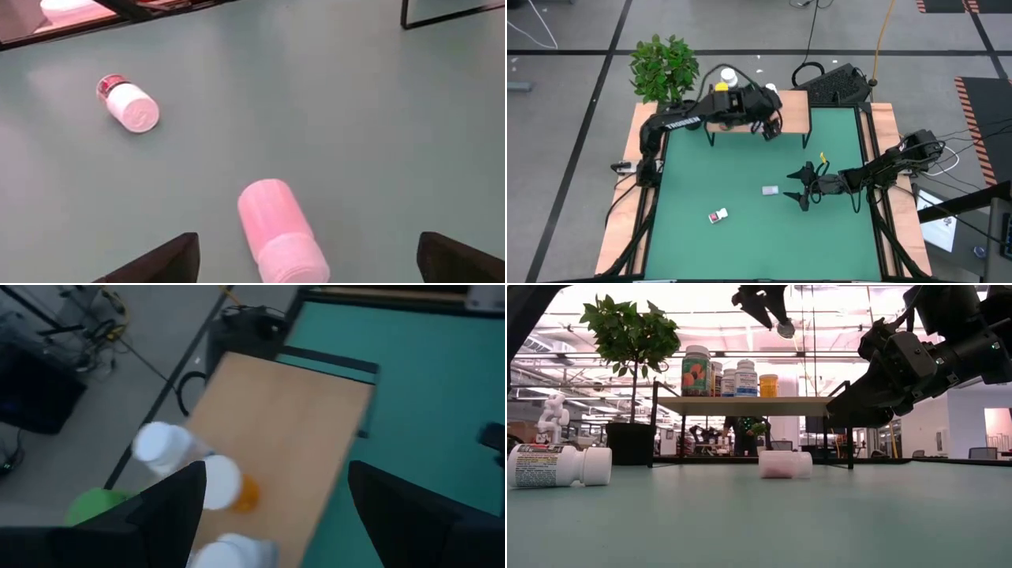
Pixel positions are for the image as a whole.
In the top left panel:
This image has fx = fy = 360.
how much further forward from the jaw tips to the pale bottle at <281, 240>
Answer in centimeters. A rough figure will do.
6 centimeters
